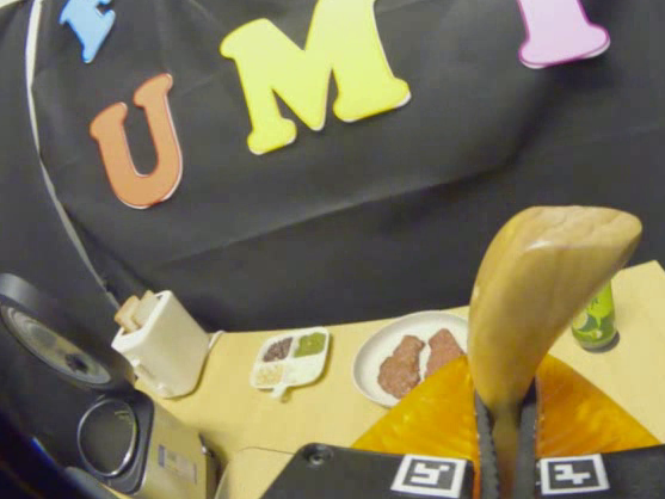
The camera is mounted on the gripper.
Question: Does the camera see the wooden spoon at <545, 289> from a shorter distance than point <191, 57>?
Answer: yes

Question: How much larger is the depth of point <401, 213> than that of point <322, 449> in centimeters? No need to be exact. Just the number.
Answer: 66

Question: How far away from the viewer does point <527, 475> sit in centimeters? No need to be exact. Just the number.
Answer: 7

Question: How far off is point <620, 362> from whoever took this picture in centimeters? No need to be exact. Just the number.
Answer: 36

Question: Which of point <349, 90> and point <435, 393> is at the greater distance from the camera?
Answer: point <349, 90>

Question: Let me check the distance from point <191, 57> to the wooden spoon at <545, 289>. Report lengths in centimeters. No need to be exact. Just the number.
Answer: 90

Question: So how far is point <620, 362> from point <435, 393> in centimeters? No need to be exact. Just the number.
Answer: 41

Question: Point <527, 475> is how far from point <401, 213> in centimeters? No need to be exact. Just the number.
Answer: 69

